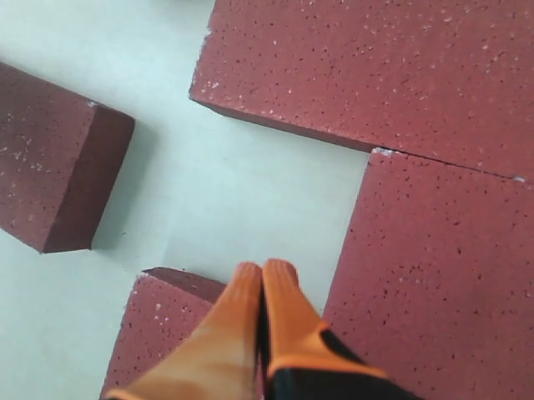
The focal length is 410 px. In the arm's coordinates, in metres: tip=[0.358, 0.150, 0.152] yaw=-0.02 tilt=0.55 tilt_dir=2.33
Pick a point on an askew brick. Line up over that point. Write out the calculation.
Askew brick: pixel (63, 142)
Spot straight below the gripper: (344, 248)
Gap right in the image ≈ -0.207 m
Gap up in the image ≈ 0.065 m
Image right, in the arm's axes = (cos(yaw), sin(yaw)) = (cos(-0.02), sin(-0.02)) = (1.000, -0.020)
Image up, in the arm's axes = (-sin(yaw), cos(yaw)) = (0.020, 1.000)
Move = gap right * image right + gap up * image up = -0.207 * (1.000, -0.020) + 0.065 * (0.020, 1.000) = (-0.206, 0.069) m
Target = tip + move = (0.358, 0.150) + (-0.206, 0.069) = (0.152, 0.219) m
Distance to move = sqrt((-0.206)^2 + 0.069^2) = 0.217 m
Already lined up (within 0.02 m)? 0.217 >= 0.02, so no
